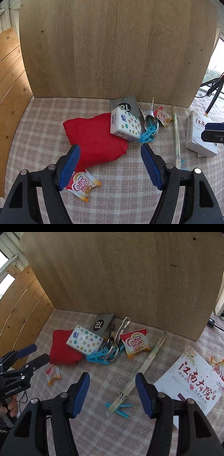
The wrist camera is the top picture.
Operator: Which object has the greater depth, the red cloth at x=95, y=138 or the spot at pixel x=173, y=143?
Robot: spot at pixel x=173, y=143
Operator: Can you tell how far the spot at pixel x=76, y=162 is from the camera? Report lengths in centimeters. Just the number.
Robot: 9.2
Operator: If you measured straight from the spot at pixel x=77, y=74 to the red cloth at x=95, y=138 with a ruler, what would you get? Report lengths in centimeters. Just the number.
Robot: 16.2
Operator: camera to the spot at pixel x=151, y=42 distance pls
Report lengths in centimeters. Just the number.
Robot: 18.4
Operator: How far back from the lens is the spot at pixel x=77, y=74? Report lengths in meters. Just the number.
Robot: 0.245
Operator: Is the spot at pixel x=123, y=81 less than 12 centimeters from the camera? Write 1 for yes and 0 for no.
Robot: 0
